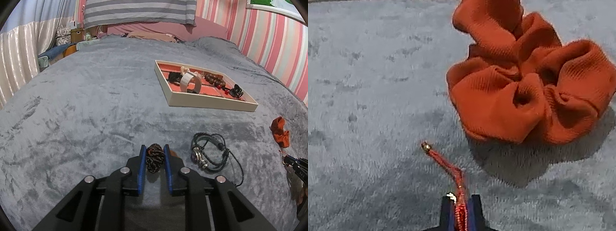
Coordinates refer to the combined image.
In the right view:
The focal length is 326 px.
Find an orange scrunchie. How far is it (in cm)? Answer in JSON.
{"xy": [529, 86], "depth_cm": 13.3}
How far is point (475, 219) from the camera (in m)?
0.10
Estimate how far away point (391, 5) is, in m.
0.25
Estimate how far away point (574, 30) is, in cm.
21.8
